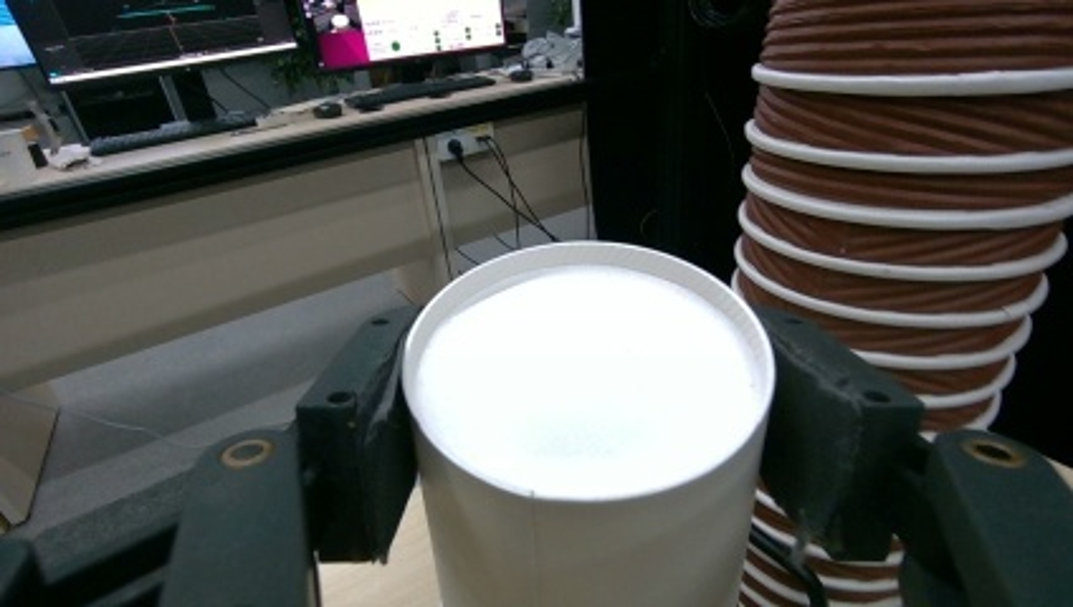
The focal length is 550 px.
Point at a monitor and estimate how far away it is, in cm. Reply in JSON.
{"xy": [368, 34], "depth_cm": 155.6}
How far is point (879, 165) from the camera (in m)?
0.135
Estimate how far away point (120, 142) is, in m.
1.280
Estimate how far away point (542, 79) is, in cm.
152.4
